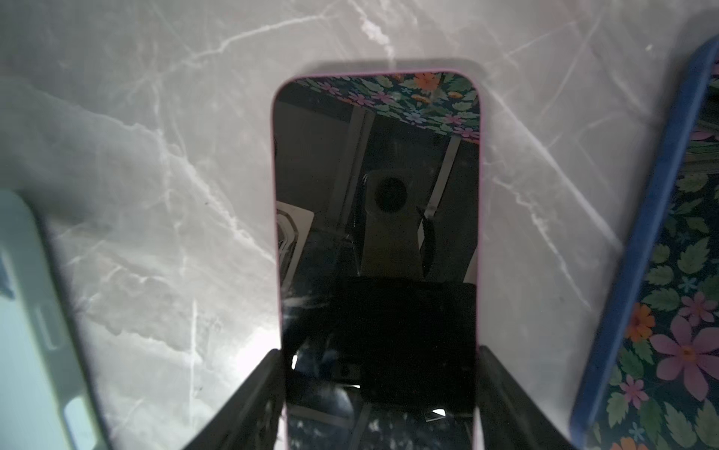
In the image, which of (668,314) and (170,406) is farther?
(170,406)

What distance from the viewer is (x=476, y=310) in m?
0.091

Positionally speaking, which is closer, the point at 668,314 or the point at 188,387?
the point at 668,314

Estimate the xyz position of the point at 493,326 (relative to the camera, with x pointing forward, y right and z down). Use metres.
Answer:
(0.097, 0.046, 0.039)

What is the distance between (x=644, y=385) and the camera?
86 mm

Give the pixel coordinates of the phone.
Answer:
[375, 186]

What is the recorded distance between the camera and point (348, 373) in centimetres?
9.2

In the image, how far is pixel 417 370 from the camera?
0.295 ft

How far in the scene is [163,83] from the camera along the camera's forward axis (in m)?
0.099

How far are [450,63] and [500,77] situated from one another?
18 mm

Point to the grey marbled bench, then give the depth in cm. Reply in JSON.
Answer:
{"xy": [155, 156], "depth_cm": 10.1}

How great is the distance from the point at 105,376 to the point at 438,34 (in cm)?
18.8

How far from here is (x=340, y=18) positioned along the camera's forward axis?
0.305ft

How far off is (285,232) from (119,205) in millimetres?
71

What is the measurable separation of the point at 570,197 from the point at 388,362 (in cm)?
8.7

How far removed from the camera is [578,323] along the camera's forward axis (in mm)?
95

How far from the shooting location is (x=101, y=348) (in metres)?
0.108

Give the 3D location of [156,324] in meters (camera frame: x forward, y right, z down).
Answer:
(0.105, -0.092, 0.042)
